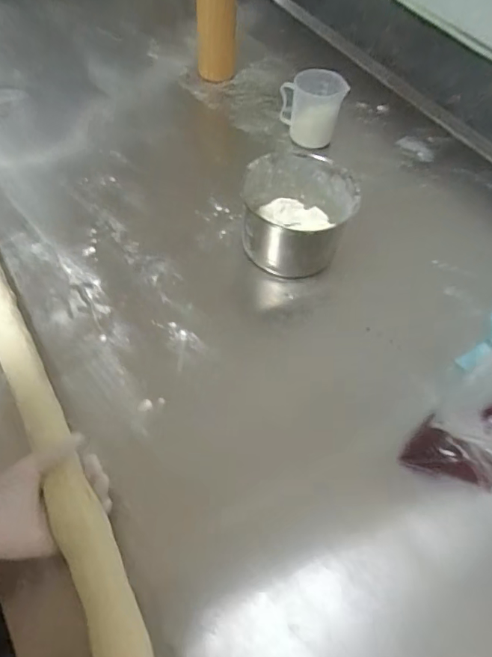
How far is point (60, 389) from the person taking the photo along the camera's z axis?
1.885 ft

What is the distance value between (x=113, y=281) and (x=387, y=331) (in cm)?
41.3

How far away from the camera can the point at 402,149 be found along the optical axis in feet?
2.890

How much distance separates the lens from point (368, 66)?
104.3 centimetres

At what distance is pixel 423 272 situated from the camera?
0.709 m

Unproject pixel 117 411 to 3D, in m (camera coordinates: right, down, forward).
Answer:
(-0.164, 0.105, 0.571)

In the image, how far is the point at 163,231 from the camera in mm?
753

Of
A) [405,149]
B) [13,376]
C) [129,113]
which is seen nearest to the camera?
[13,376]

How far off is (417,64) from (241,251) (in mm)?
621

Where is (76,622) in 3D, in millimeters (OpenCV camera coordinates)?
(-181, 314, 481)

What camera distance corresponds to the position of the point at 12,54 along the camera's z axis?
3.451 feet

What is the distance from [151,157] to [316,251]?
420 mm

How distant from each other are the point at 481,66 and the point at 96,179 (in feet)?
2.404

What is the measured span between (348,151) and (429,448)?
23.12 inches

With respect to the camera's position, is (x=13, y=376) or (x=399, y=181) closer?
(x=13, y=376)

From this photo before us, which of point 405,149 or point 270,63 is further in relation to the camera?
point 270,63

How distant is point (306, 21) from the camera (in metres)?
1.143

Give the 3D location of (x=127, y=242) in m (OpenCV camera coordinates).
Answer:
(-0.195, -0.142, 0.739)

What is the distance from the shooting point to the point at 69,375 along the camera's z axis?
0.588 meters

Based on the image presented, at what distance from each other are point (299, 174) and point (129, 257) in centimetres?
30.2

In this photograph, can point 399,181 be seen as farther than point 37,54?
No

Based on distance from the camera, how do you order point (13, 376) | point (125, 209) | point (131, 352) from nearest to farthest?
point (13, 376) < point (131, 352) < point (125, 209)

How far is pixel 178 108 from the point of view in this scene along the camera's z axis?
96.2 cm
